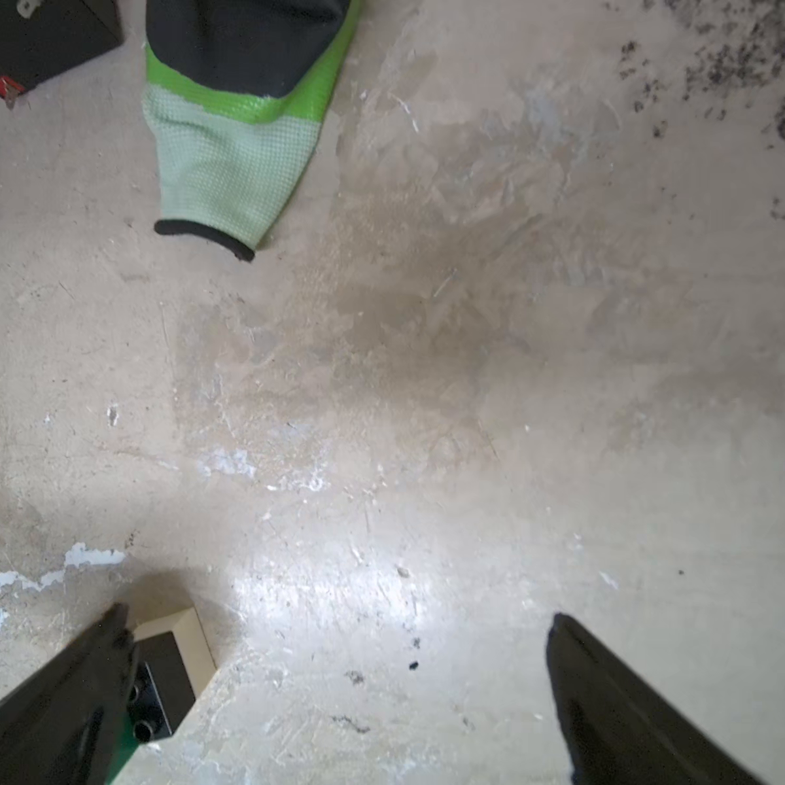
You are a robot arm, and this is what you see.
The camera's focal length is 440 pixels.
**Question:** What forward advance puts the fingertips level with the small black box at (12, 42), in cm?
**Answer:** 16.8 cm

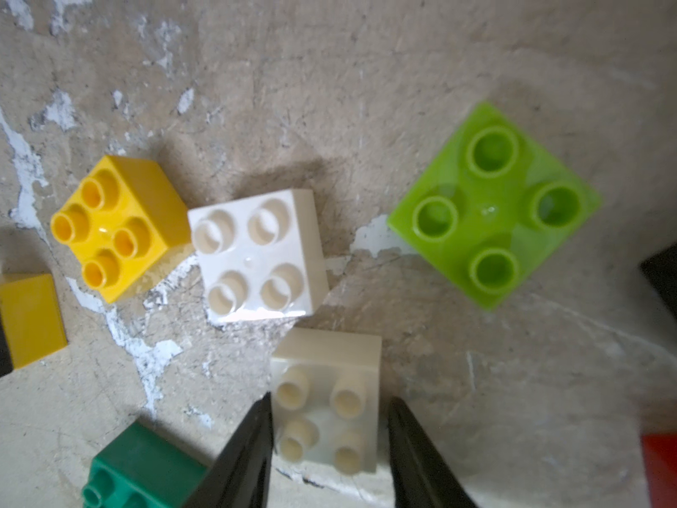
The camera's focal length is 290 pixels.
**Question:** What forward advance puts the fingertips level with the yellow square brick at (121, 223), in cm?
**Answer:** 1.7 cm

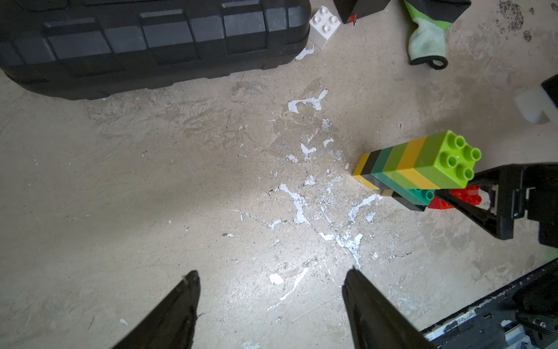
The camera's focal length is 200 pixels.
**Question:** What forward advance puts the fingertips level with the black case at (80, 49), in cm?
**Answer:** 11.6 cm

